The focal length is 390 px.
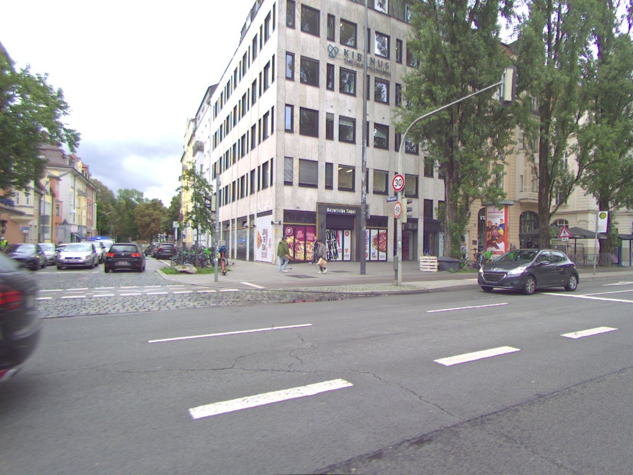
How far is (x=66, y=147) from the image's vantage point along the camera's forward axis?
55.5 ft

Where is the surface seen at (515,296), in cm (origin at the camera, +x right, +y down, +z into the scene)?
(578, 165, 1124)

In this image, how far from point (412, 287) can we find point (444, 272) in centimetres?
654

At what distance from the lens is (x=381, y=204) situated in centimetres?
2938

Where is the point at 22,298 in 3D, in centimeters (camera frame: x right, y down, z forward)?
(-231, 46, 309)

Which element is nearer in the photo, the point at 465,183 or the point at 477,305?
the point at 477,305

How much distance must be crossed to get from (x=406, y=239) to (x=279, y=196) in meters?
12.5

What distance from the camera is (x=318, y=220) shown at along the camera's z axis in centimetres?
2639

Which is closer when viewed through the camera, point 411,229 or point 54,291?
point 54,291

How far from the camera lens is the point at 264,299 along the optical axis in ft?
34.4

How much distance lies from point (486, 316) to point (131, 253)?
1691 cm

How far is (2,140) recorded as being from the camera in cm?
1544

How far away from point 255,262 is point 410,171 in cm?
1437

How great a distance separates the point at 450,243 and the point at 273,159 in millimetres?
11908

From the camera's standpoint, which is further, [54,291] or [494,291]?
[494,291]

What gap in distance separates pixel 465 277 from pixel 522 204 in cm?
2599

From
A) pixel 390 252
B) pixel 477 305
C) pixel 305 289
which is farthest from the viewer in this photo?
pixel 390 252

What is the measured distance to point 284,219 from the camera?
25.4m

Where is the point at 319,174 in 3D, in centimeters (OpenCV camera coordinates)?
(22, -413, 2660)

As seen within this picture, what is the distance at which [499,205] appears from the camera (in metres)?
20.2

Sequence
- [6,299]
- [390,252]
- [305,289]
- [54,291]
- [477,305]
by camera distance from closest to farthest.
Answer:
[6,299], [54,291], [477,305], [305,289], [390,252]

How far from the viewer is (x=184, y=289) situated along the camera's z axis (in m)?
11.3

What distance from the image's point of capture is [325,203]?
26687 millimetres
